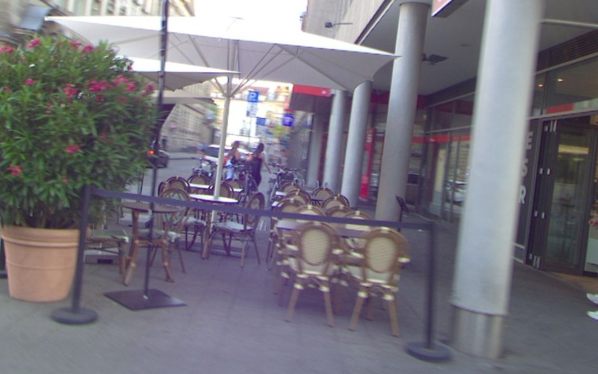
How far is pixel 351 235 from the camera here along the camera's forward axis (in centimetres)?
658

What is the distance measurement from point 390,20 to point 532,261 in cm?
491

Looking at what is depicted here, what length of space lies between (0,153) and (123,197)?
961 mm

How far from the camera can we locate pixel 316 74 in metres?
10.2

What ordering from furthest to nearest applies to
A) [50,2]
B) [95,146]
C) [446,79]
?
[50,2], [446,79], [95,146]

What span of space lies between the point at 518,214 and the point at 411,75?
452 cm

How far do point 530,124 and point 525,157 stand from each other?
267mm

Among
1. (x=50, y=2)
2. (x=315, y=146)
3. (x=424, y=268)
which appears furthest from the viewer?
(x=50, y=2)

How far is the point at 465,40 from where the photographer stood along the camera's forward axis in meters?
11.6

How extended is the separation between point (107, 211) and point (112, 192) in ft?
1.03

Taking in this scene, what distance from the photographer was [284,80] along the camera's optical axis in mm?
10573

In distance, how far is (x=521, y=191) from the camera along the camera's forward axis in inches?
206

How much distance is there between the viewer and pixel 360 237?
5.71m

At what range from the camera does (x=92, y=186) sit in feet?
15.1

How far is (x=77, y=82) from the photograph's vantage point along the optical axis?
4622 mm

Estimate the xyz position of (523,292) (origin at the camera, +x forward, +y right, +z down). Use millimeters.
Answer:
(8491, 2899, 1300)

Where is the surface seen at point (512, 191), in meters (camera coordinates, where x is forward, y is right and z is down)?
(5.15, 1.69, 0.02)

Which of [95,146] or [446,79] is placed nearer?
[95,146]

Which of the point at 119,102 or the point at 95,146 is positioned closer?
the point at 119,102

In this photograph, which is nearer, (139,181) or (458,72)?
(139,181)

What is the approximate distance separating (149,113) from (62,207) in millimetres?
966

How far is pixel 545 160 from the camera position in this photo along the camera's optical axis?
11.5m

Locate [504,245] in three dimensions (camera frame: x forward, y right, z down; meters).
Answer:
(5.15, 1.62, 0.43)
